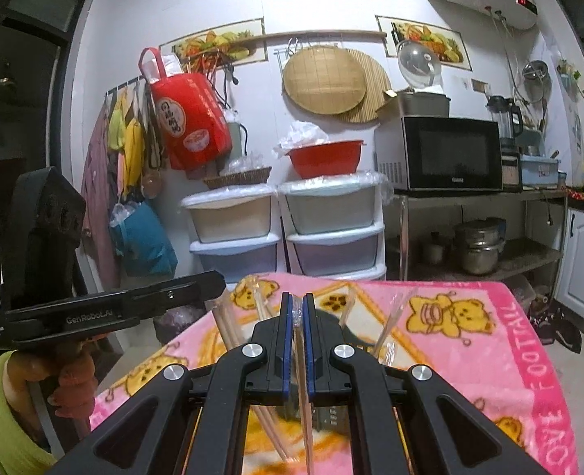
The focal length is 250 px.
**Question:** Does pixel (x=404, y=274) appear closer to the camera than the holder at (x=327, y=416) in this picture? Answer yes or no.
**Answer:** no

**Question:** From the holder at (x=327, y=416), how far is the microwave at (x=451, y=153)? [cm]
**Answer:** 84.2 centimetres

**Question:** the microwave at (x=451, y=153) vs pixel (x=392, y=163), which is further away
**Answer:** pixel (x=392, y=163)

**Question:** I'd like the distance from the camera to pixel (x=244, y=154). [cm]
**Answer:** 110.0 centimetres

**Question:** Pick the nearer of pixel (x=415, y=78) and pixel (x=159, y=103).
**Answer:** pixel (x=159, y=103)

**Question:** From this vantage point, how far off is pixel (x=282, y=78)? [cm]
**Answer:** 100.4 centimetres

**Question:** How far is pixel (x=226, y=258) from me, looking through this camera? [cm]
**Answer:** 89.1 centimetres

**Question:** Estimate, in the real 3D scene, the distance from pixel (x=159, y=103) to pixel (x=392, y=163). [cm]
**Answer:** 91.8 centimetres

